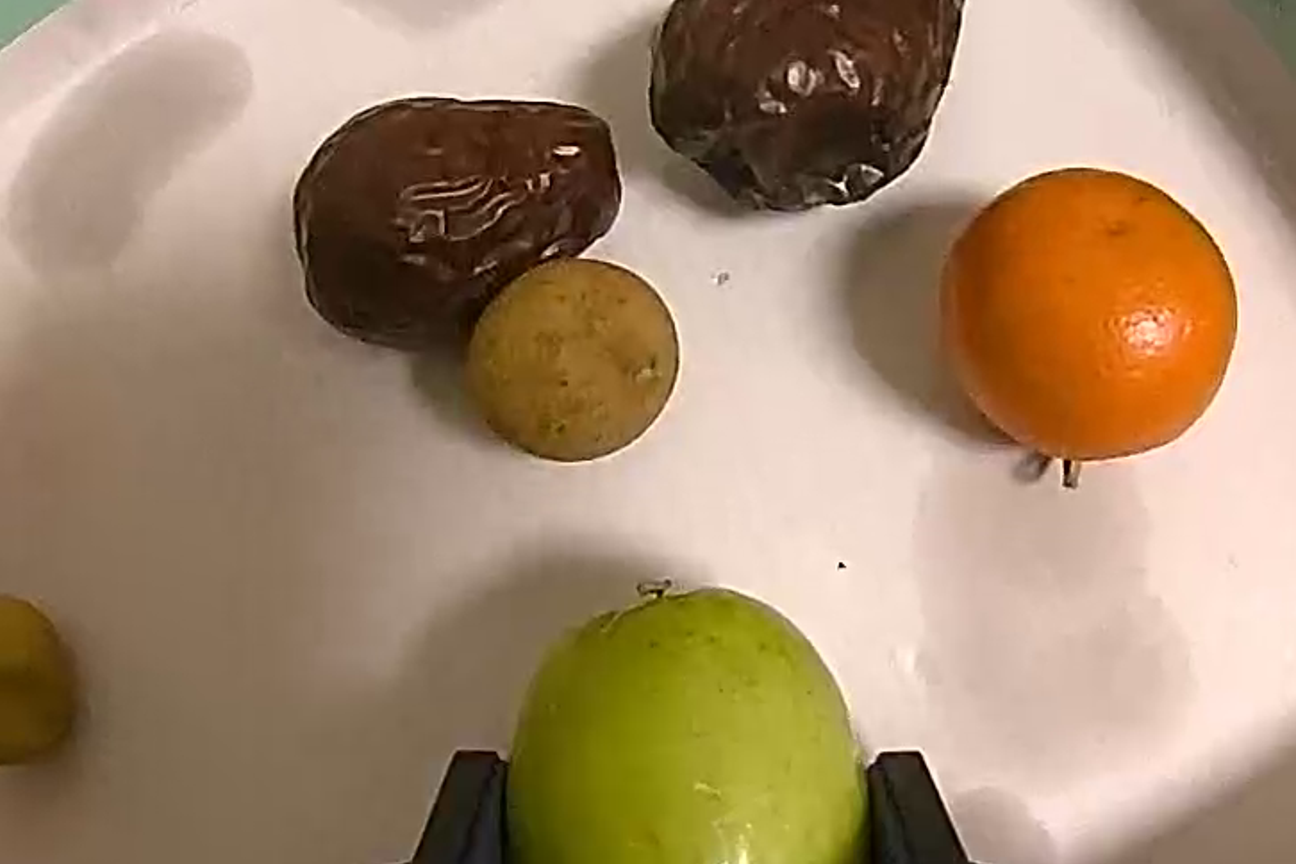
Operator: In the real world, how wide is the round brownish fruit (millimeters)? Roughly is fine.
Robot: 25 mm.
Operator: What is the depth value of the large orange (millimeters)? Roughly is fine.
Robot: 110 mm.
